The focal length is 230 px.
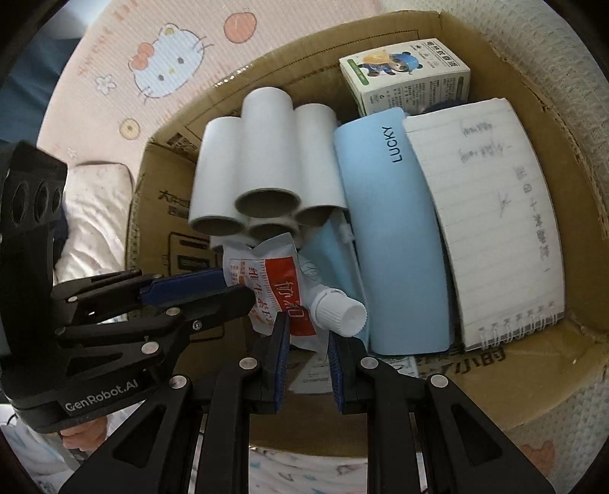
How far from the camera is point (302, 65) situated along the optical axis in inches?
6.01

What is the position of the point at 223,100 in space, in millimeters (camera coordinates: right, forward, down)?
(-75, 174, -141)

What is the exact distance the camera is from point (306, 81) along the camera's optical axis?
0.550ft

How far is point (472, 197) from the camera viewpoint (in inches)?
4.12

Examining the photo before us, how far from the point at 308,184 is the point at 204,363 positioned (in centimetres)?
17.9

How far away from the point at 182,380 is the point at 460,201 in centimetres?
15.6

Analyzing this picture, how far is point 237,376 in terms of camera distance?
70 millimetres

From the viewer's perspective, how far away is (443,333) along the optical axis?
0.123 metres

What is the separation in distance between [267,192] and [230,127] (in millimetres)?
80

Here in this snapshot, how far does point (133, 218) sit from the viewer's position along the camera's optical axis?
0.547 ft

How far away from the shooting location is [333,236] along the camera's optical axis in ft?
0.557

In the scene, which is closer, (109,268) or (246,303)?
(246,303)

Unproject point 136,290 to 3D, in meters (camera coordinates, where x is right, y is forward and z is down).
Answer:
(-0.108, 0.121, 0.024)

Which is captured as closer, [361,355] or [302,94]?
[361,355]

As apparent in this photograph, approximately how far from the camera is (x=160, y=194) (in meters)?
0.195

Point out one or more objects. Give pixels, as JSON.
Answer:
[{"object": "spiral notebook", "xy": [491, 213]}, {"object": "small printed carton", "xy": [407, 76]}, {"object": "light blue case marked LUCKY", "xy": [392, 228]}]

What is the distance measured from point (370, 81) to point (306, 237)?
135mm

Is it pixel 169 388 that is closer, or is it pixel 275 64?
pixel 169 388
